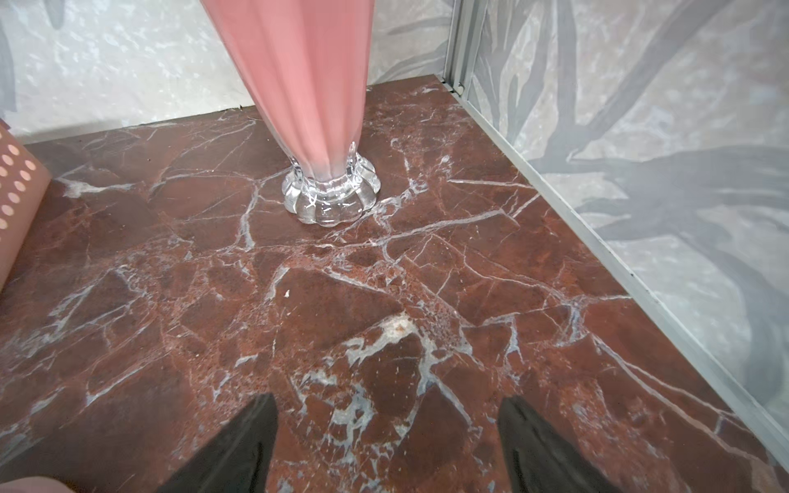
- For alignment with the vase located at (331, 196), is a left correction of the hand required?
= Yes
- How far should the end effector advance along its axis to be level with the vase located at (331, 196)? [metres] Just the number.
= 0.171
